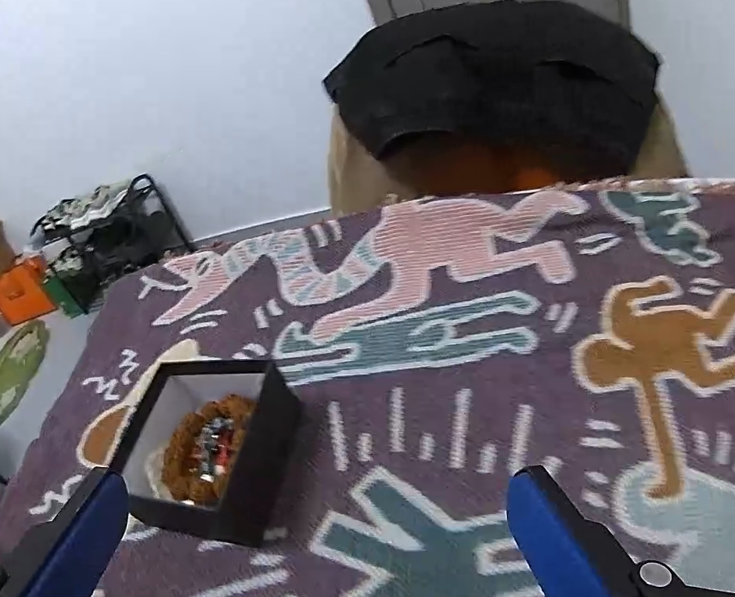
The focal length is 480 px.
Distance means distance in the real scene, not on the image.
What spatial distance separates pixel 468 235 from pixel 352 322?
143 mm

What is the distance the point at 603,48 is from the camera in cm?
54.7

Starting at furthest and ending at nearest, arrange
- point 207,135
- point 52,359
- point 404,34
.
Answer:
point 52,359, point 207,135, point 404,34

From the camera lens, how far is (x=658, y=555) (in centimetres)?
20.7

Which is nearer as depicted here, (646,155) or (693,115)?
(646,155)

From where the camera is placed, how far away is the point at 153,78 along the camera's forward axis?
153.4cm

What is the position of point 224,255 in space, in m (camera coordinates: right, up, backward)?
(-0.160, 0.050, -0.527)

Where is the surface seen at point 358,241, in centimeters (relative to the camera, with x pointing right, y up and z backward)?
(-0.9, 5.7, -48.2)

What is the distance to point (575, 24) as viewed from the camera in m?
0.563

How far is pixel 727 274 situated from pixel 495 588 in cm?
32.8

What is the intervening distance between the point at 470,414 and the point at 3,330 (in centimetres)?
290.0

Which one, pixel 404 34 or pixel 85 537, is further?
pixel 404 34

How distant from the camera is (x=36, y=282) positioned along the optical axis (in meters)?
2.073

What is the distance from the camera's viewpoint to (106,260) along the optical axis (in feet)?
5.965

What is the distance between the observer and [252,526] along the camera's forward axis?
27.2 cm

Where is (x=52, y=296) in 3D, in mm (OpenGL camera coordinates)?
(-1564, 37, -2047)

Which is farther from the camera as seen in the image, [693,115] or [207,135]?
[207,135]

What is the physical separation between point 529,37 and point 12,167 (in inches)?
86.78

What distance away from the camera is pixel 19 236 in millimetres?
2006

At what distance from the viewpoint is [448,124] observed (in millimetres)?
601

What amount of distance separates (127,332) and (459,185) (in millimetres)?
503

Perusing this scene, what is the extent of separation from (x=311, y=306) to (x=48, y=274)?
2.108 meters

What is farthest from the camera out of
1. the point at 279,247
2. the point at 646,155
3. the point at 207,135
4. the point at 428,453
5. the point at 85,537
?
the point at 207,135
